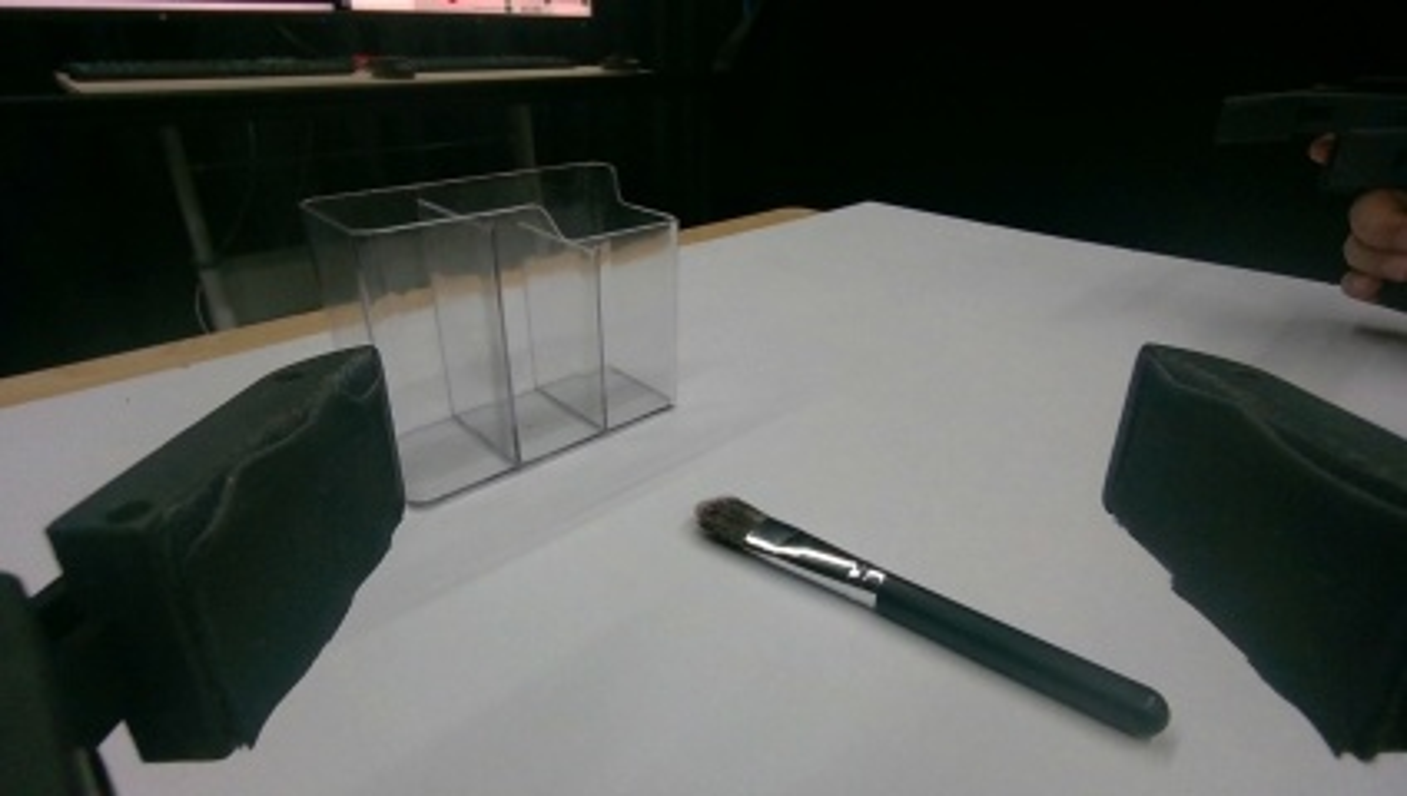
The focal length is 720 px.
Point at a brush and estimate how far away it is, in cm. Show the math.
Location: (930, 611)
Opposite edges: (699, 511), (1167, 724)
Span in pixels = √((1167 − 699)² + (724 − 511)²) = 514 px
Physical span ≈ 14.0 cm
Distance from the camera = focal length × physical span ÷ span in pixels = 720 × 14.0 ÷ 514 = 19.6 cm
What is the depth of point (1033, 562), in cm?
23.5
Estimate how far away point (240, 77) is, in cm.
118.6
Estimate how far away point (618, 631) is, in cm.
20.5
